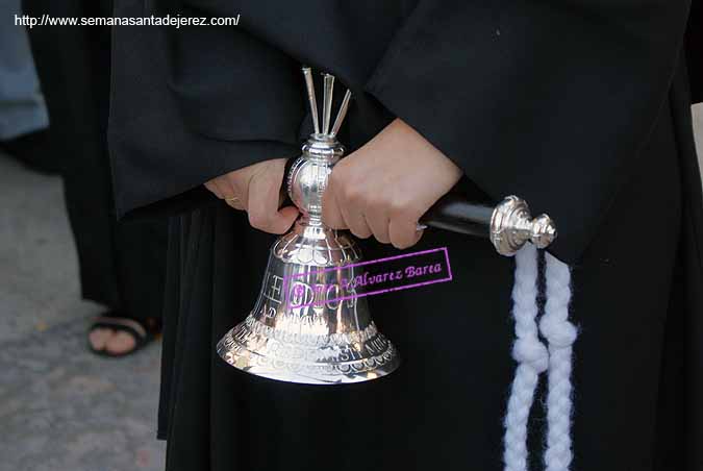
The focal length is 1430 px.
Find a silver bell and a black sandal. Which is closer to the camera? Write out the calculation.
Silver bell: pixel (310, 283), depth ≈ 107.3 cm
Black sandal: pixel (127, 327), depth ≈ 232.6 cm
Compare the depths: 107.3 < 232.6
Closer: silver bell
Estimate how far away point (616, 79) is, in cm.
102.6
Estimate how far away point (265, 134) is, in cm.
106.1
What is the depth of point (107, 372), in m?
2.250
